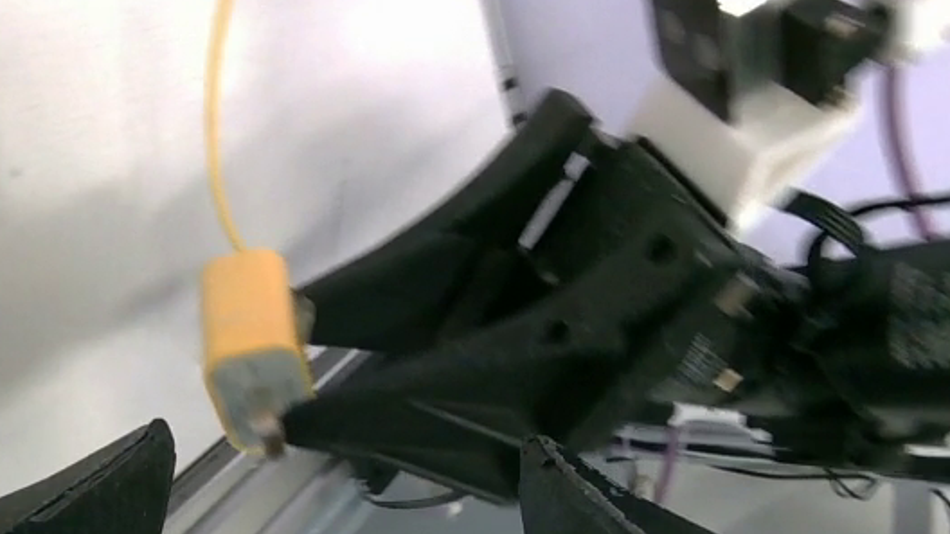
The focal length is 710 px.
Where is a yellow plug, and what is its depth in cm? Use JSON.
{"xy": [258, 374], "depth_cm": 18.8}
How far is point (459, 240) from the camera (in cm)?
22.8
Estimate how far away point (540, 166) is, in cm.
21.7
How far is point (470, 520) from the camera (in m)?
0.51
